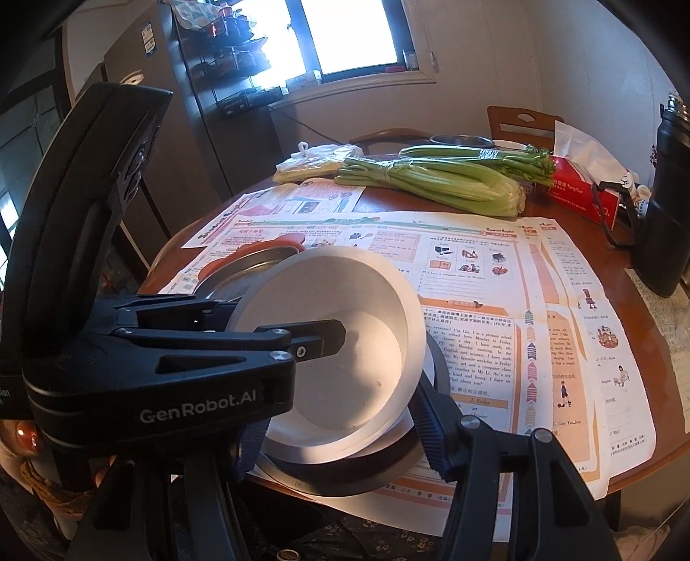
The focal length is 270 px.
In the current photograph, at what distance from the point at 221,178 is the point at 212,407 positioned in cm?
113.2

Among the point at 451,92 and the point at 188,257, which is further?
the point at 451,92

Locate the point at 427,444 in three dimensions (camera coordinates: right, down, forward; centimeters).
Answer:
(3.0, 5.0, 8.0)

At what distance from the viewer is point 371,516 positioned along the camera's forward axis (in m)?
0.131

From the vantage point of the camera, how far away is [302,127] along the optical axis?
1.261 metres

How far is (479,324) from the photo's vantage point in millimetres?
218

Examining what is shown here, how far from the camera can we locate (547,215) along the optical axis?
0.329 meters

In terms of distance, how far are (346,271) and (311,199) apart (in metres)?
0.429

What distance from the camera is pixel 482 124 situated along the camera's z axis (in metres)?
1.016

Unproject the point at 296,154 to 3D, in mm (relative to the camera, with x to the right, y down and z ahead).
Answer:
(-124, -402, 635)

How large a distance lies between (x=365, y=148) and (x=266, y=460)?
1483mm

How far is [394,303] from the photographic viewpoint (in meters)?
0.125

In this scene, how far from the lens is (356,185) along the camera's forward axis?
530 millimetres

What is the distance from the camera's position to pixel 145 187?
37.74 inches

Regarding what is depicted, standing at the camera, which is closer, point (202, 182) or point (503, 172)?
point (503, 172)

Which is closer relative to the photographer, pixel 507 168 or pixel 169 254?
pixel 507 168

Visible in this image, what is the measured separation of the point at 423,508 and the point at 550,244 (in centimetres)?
35.6
